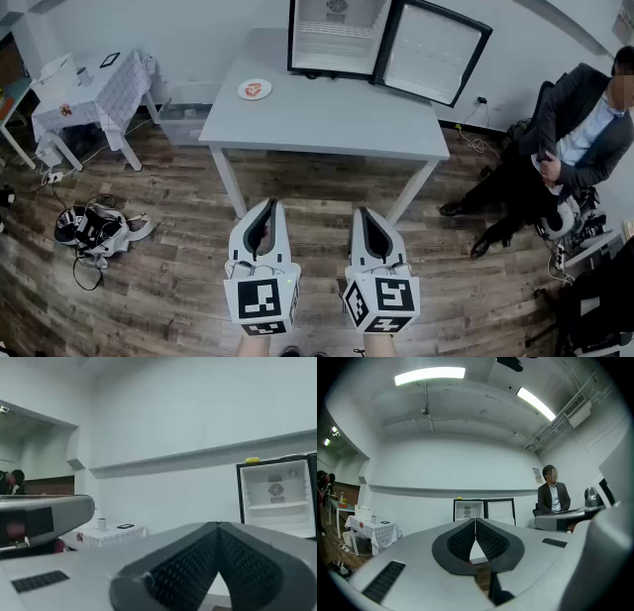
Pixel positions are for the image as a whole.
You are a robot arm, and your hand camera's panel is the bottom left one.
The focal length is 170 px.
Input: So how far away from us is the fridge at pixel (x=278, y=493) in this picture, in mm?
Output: 897 millimeters.
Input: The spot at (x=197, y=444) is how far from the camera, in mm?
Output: 1468 millimeters.
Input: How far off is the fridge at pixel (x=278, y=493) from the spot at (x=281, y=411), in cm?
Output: 66.1 centimeters.
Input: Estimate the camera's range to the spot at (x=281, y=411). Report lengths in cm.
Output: 99.1 centimeters.
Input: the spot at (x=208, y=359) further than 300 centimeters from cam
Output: No.
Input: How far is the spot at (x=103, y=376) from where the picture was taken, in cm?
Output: 262.2 centimeters.
